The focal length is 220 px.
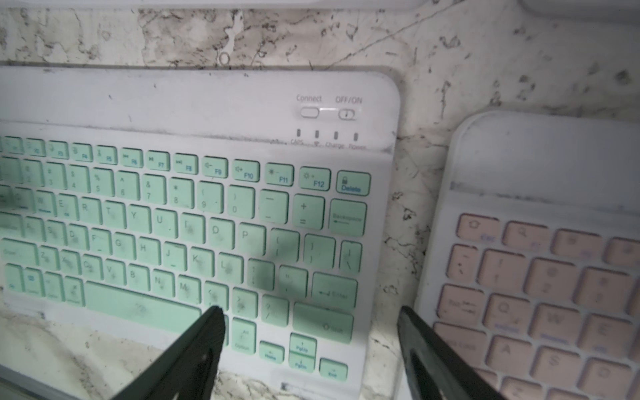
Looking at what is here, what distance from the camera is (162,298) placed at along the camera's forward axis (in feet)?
0.445

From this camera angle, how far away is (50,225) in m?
0.144

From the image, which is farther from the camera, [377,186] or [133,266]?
[133,266]

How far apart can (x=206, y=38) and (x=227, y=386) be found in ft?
0.593

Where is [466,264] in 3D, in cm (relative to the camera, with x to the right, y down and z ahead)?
(6.8, 2.9, 9.8)

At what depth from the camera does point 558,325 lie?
0.308 ft

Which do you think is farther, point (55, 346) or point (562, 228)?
point (55, 346)

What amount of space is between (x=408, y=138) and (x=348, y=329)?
92 millimetres

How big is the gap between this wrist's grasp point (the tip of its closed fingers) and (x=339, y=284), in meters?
0.023

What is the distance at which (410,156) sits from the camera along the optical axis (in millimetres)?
96

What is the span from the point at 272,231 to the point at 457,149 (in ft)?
0.296

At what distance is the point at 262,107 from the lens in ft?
0.345

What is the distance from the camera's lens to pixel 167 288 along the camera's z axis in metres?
0.133

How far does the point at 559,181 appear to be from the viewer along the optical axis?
0.283ft

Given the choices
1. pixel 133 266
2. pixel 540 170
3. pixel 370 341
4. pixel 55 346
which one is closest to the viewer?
pixel 540 170

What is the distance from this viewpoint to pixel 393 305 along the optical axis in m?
0.108

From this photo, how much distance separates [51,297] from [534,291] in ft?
0.929

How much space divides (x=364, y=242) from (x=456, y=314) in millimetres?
51

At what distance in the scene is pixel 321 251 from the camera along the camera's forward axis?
4.39 inches

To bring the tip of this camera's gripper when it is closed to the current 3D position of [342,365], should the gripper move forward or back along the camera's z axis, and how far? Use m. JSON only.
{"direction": "forward", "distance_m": 0.023}

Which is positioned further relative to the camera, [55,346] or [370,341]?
[55,346]

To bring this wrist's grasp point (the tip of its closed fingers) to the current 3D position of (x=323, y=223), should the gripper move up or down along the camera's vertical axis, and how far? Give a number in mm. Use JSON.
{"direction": "up", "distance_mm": 38}

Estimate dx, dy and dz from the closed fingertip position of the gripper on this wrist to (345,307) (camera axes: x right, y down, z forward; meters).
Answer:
(0.016, 0.003, 0.018)

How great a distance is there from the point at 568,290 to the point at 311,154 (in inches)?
4.69

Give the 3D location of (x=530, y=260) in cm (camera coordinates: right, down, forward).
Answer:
(9.1, 2.6, 9.3)

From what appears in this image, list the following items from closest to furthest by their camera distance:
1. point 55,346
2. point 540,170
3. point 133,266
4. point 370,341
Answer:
point 540,170, point 370,341, point 133,266, point 55,346

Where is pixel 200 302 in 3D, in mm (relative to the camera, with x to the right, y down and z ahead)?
(-65, 59, 131)
